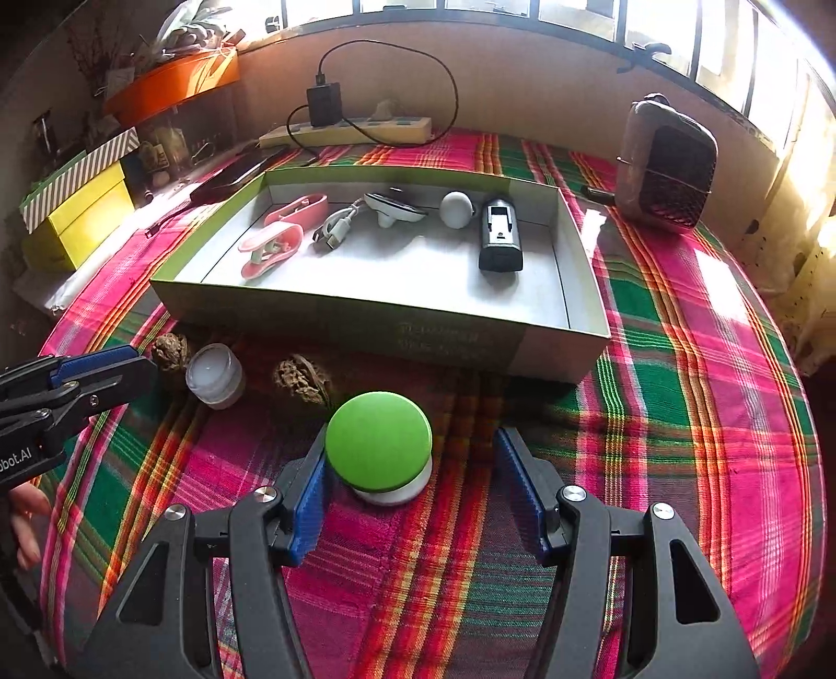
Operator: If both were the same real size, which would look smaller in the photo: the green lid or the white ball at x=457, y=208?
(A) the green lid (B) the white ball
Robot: (B)
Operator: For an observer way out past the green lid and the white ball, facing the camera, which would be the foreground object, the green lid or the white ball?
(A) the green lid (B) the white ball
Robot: (B)
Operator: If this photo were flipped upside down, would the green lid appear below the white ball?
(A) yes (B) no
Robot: (B)
